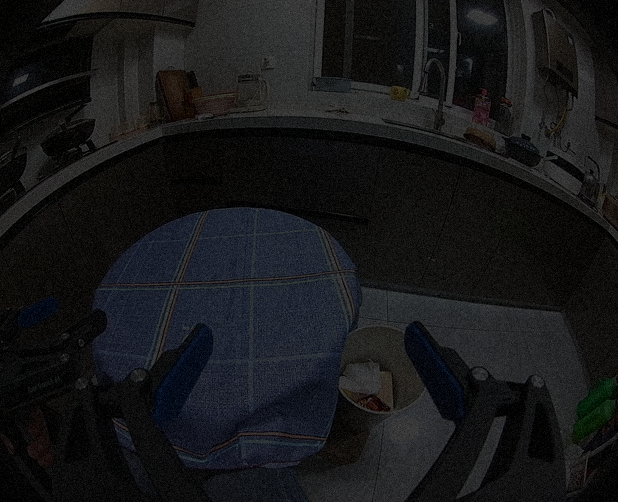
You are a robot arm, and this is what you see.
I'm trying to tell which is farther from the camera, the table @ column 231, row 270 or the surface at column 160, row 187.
The surface at column 160, row 187
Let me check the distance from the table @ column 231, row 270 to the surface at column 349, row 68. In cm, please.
142.7cm
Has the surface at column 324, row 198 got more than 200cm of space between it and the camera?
No
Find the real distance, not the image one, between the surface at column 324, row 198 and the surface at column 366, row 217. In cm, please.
19.0cm
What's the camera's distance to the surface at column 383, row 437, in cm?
61.9cm
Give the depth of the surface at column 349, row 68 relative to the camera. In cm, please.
111.4cm
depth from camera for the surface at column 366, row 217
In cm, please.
97.1cm
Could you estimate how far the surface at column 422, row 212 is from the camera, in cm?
89.2cm
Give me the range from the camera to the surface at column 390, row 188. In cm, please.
86.9cm
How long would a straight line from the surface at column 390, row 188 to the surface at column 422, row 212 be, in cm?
17.7cm
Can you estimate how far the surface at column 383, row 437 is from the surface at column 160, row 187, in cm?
146.9cm
